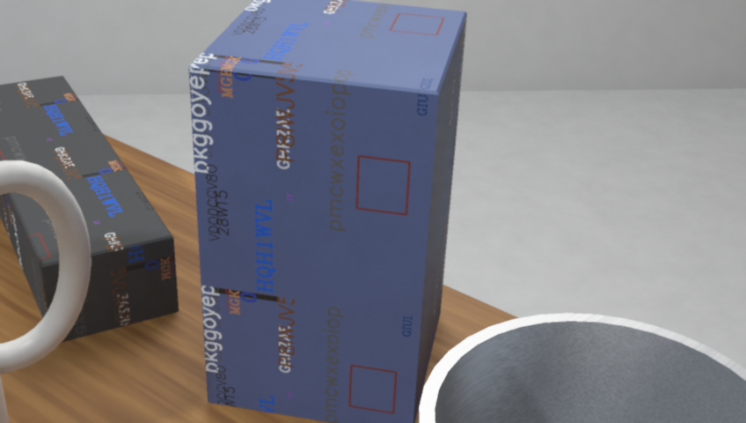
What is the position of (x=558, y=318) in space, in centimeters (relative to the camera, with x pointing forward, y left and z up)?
(23.4, -4.4, -2.5)

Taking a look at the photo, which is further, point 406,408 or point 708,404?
point 406,408

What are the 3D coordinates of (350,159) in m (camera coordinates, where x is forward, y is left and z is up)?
(0.291, 0.007, 0.015)

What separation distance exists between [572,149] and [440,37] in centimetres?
220.2

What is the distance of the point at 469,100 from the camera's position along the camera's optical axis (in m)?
2.700

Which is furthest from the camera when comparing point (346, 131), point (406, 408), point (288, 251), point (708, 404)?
point (406, 408)

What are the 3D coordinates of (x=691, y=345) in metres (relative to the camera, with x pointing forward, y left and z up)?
(0.227, -0.073, -0.031)

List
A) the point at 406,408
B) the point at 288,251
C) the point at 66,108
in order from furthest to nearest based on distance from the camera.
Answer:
the point at 66,108
the point at 406,408
the point at 288,251

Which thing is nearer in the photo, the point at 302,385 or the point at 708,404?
the point at 708,404

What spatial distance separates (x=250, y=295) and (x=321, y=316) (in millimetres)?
24

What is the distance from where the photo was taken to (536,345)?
0.235m

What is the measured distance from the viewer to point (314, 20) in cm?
32.3

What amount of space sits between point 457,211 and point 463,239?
0.388ft

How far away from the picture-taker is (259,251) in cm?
31.3

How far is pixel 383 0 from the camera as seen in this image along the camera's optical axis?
2.600m

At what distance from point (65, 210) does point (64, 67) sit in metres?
2.415

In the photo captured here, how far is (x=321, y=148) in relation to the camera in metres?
0.291

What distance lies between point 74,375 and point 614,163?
216.6 cm

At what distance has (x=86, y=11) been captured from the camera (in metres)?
2.523

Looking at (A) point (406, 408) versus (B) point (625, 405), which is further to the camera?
(A) point (406, 408)

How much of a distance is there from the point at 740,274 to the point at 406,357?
5.980 ft

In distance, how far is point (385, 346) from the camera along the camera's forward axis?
0.322 m

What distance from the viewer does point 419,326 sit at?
0.315 metres
